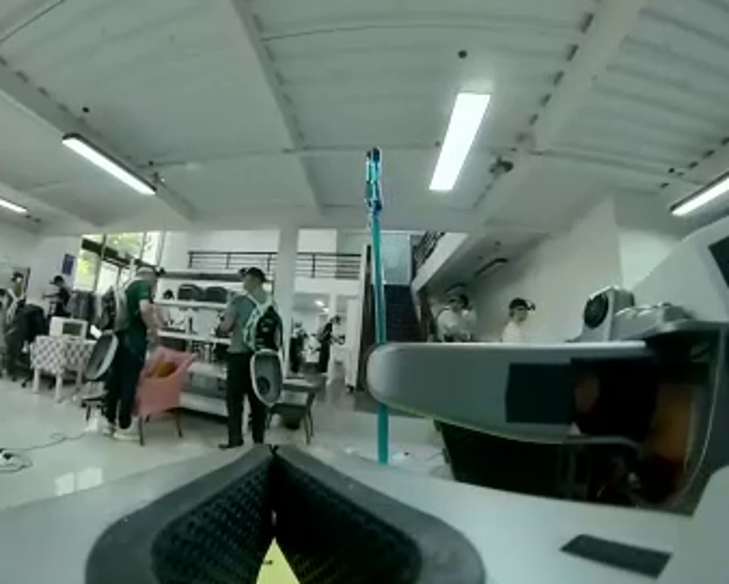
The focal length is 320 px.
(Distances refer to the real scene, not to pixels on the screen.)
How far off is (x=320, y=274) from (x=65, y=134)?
366.5 cm

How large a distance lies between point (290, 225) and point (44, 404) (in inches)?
150.79

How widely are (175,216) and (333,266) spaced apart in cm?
247.6

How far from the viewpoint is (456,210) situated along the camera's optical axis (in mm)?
4271

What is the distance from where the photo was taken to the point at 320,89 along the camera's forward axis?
2.172 metres

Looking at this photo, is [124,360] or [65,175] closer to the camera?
[124,360]

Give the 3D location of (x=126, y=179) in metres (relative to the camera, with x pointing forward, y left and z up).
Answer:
(2.491, 2.244, 1.126)

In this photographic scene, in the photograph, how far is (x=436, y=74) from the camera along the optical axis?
6.783 ft

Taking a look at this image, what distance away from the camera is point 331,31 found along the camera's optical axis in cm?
166.2

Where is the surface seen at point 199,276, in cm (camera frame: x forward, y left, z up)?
(381.3, 209.9, 19.8)

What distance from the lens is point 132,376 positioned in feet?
7.645

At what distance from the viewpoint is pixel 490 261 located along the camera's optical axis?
5560 millimetres

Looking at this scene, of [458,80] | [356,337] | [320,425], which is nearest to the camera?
[458,80]

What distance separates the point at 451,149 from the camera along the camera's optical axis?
2.271 m

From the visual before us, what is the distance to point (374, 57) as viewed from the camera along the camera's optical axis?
1900 mm

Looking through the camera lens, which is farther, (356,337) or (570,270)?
(356,337)

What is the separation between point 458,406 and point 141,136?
3505 mm

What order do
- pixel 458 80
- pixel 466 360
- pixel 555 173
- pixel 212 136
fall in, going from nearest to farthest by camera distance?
pixel 466 360, pixel 458 80, pixel 212 136, pixel 555 173

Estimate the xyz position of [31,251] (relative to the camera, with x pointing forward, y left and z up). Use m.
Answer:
(3.462, 5.257, 0.687)

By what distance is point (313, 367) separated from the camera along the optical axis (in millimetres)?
4875

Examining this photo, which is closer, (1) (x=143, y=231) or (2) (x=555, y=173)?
(2) (x=555, y=173)

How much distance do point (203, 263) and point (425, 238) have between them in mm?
3660

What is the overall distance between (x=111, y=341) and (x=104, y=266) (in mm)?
3077
